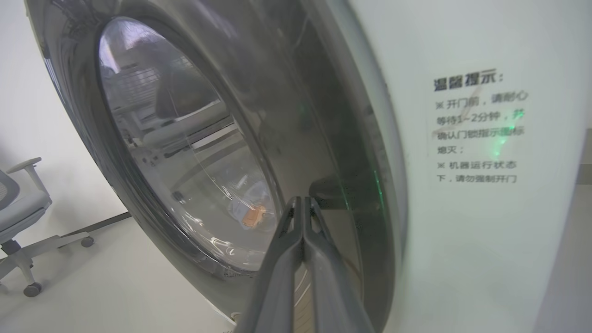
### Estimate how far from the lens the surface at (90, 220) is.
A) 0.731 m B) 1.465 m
B)

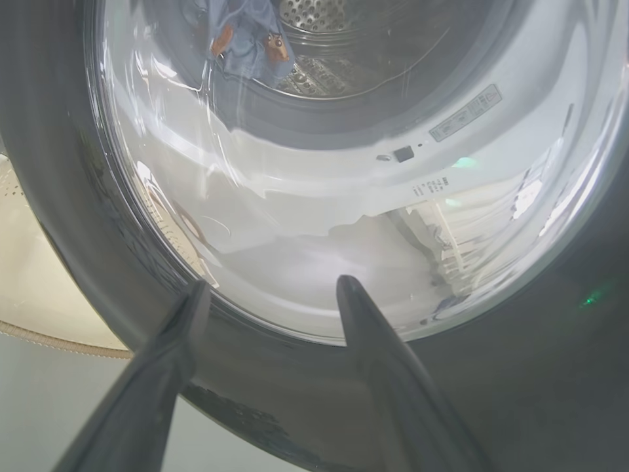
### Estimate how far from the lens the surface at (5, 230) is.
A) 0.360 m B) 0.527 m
A)

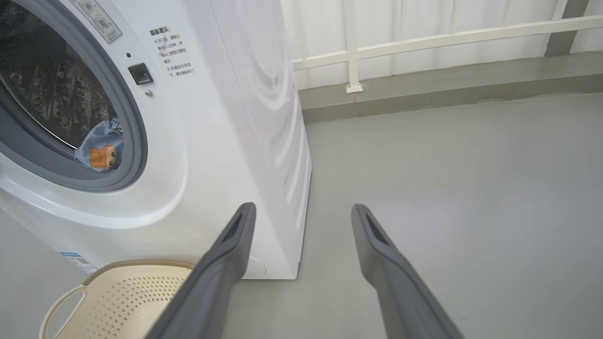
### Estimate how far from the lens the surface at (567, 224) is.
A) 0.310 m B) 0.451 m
B)

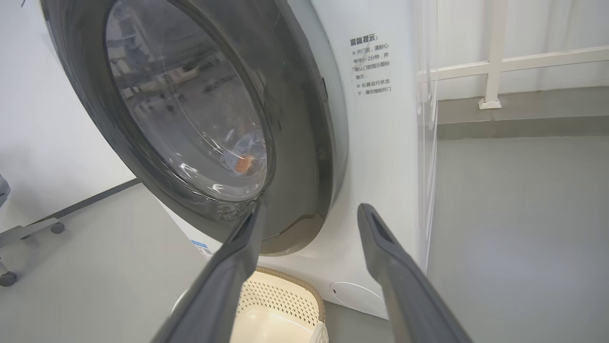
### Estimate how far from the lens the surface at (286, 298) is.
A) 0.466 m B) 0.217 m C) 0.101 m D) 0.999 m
A)

